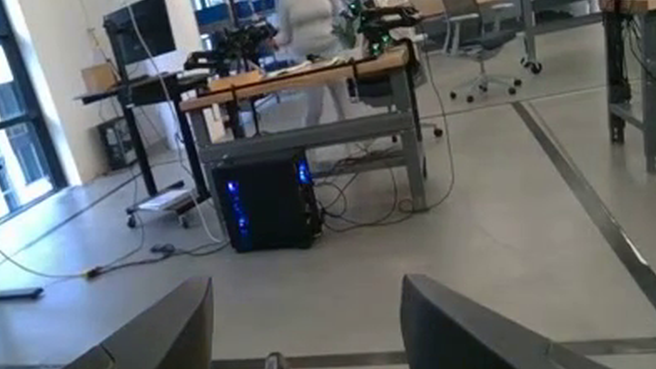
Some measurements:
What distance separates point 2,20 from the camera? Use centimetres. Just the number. 464.0
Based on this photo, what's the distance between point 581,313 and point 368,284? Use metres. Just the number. 0.758
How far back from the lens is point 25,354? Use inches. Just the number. 87.5
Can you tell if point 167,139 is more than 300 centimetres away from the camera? Yes.
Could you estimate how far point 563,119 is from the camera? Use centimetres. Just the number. 364.5
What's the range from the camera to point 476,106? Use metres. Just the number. 4.356
